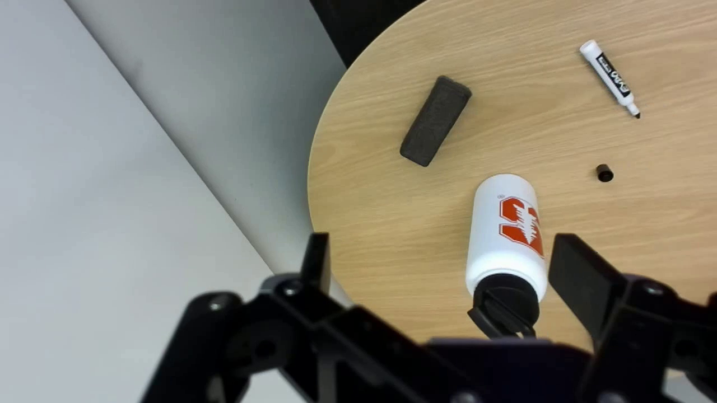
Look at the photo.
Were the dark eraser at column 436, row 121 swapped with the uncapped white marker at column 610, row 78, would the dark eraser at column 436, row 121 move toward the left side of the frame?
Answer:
no
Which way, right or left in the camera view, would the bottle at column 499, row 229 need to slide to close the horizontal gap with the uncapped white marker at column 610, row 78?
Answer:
right
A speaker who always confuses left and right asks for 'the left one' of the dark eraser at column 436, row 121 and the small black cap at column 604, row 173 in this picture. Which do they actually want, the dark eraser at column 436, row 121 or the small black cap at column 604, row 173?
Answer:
the small black cap
